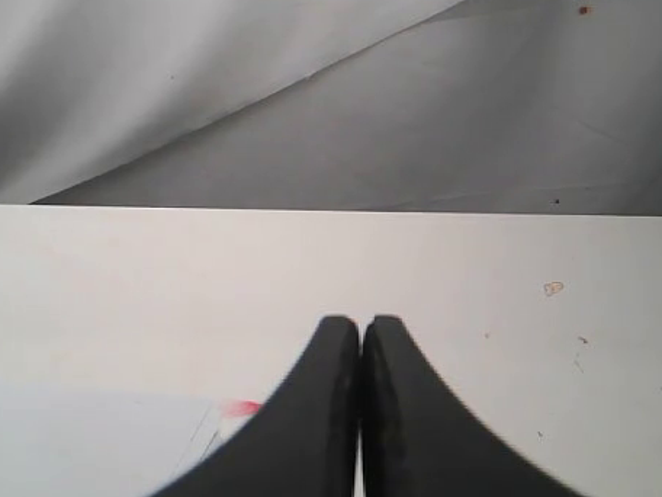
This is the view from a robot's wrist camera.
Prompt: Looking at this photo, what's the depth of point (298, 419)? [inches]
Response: The camera is 3.3 in from point (298, 419).

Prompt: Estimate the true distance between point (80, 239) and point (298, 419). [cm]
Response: I get 65.7 cm.

